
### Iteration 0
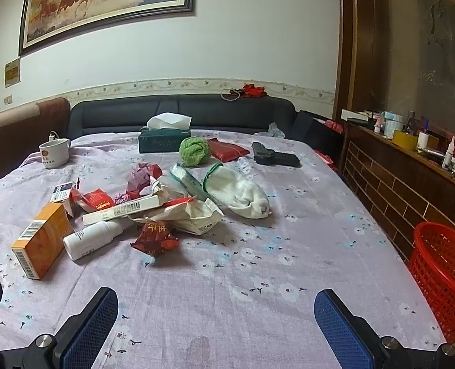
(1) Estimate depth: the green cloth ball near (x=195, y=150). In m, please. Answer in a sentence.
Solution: The z-distance from the camera to the green cloth ball near (x=195, y=150) is 0.540 m.

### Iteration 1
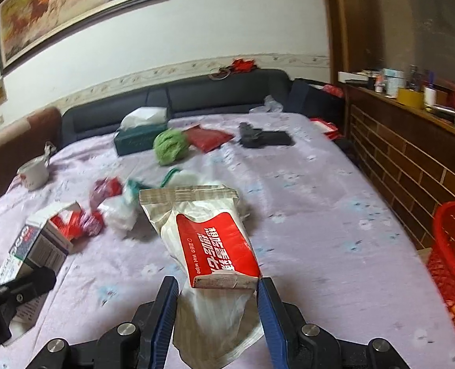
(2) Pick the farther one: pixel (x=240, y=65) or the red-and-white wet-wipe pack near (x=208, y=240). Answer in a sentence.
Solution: Of pixel (x=240, y=65) and the red-and-white wet-wipe pack near (x=208, y=240), the more distant from the viewpoint is pixel (x=240, y=65).
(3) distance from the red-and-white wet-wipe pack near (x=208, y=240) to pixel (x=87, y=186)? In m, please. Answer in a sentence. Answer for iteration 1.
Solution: Taking depth into account, the red-and-white wet-wipe pack near (x=208, y=240) and pixel (x=87, y=186) are 0.430 m apart.

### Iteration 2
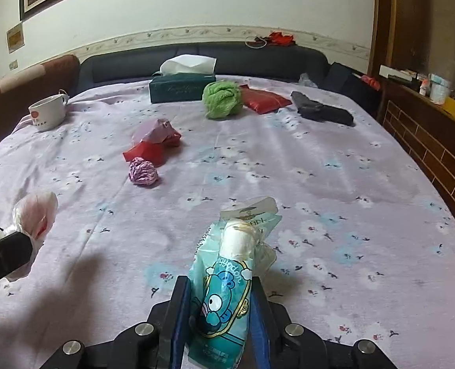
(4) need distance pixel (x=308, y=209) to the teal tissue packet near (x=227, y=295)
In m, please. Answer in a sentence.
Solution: The Euclidean distance from pixel (x=308, y=209) to the teal tissue packet near (x=227, y=295) measures 0.149 m.
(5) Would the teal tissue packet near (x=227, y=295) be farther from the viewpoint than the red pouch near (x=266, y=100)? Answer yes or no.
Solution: No

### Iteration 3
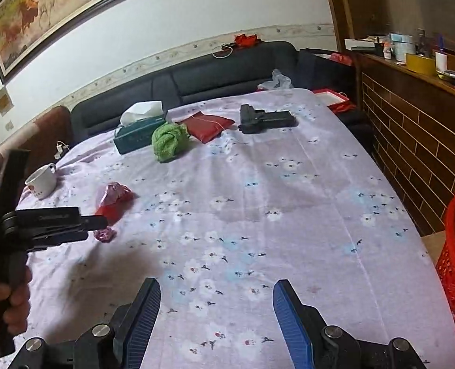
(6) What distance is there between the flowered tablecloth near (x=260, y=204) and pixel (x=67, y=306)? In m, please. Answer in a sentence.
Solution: Pixel (x=67, y=306) lies at a distance from the flowered tablecloth near (x=260, y=204) of about 0.281 m.
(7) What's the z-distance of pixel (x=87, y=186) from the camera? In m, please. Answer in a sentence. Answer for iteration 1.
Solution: From where the picture was taken, pixel (x=87, y=186) is about 0.453 m away.
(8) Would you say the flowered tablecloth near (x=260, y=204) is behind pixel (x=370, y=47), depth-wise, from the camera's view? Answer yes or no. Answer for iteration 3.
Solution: No
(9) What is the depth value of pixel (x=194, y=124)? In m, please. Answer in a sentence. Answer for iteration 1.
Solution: As far as I can tell, pixel (x=194, y=124) is 0.684 m from the camera.
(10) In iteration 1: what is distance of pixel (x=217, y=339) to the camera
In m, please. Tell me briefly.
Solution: The distance from the camera to pixel (x=217, y=339) is 0.099 m.
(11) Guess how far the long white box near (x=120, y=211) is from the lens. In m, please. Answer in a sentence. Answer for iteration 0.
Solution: The distance between the lens and the long white box near (x=120, y=211) is 0.281 m.
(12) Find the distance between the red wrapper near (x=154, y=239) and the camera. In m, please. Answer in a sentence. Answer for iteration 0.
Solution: The z-distance from the camera to the red wrapper near (x=154, y=239) is 0.243 m.
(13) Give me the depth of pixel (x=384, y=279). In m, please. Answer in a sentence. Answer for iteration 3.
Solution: The estimated depth of pixel (x=384, y=279) from the camera is 0.178 m.
